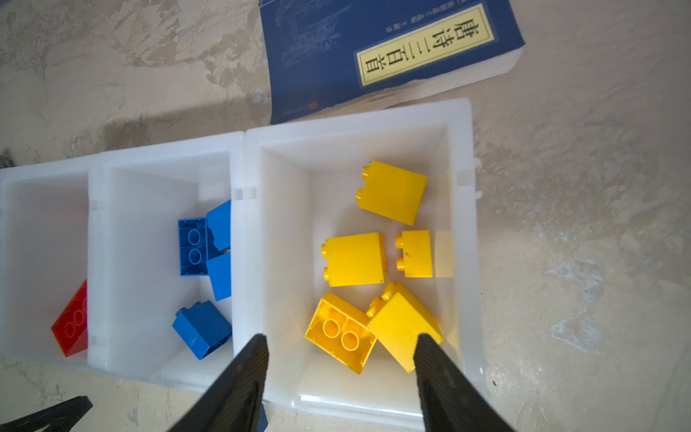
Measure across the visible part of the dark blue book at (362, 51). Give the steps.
Actual size ≈ 19.3 cm
Edges: (268, 61), (520, 35)
Size in the image = √((520 - 268)² + (61 - 35)²) = 253 px
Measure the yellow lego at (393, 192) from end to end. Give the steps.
Actual size ≈ 3.9 cm
Edges: (365, 184), (420, 201)
Size in the image = √((420 - 365)² + (201 - 184)²) = 58 px
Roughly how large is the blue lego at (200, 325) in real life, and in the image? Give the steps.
Actual size ≈ 4.2 cm
Edges: (187, 308), (218, 347)
Size in the image = √((218 - 187)² + (347 - 308)²) = 50 px
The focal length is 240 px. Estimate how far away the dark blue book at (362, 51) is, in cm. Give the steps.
Depth = focal length × actual size / size in the image = 240 × 19.3 / 253 = 18.3 cm
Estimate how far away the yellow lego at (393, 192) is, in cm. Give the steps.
Depth = focal length × actual size / size in the image = 240 × 3.9 / 58 = 16.1 cm
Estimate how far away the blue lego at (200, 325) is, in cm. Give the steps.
Depth = focal length × actual size / size in the image = 240 × 4.2 / 50 = 20.2 cm
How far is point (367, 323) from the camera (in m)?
0.18
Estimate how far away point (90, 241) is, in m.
0.17
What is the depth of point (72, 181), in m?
0.21
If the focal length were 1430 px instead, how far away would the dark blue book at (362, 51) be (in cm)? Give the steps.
Depth = focal length × actual size / size in the image = 1430 × 19.3 / 253 = 109.1 cm
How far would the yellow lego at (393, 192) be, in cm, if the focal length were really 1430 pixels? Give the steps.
Depth = focal length × actual size / size in the image = 1430 × 3.9 / 58 = 96.2 cm
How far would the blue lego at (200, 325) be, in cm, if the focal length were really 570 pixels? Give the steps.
Depth = focal length × actual size / size in the image = 570 × 4.2 / 50 = 47.9 cm
